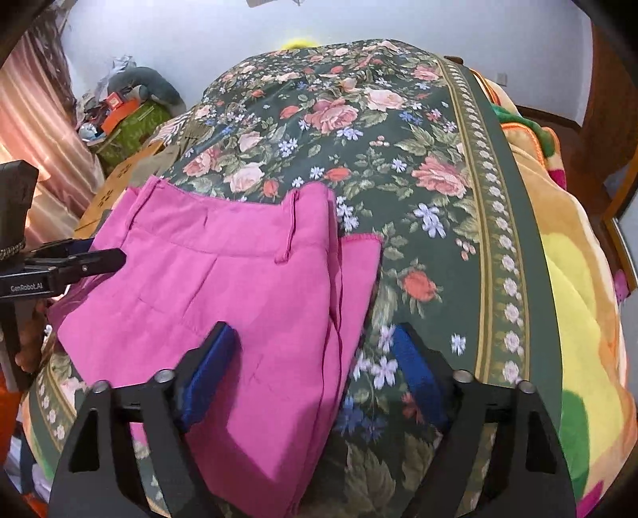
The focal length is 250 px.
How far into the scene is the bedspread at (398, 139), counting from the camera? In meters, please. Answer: Roughly 0.208m
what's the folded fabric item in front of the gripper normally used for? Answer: wearing as clothing
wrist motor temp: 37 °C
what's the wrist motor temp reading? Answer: 37 °C
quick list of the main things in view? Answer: folded pink garment, floral bedspread, multicoloured blanket, curtain, gripper jaws, piled items in the corner
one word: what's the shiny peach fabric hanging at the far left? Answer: curtain
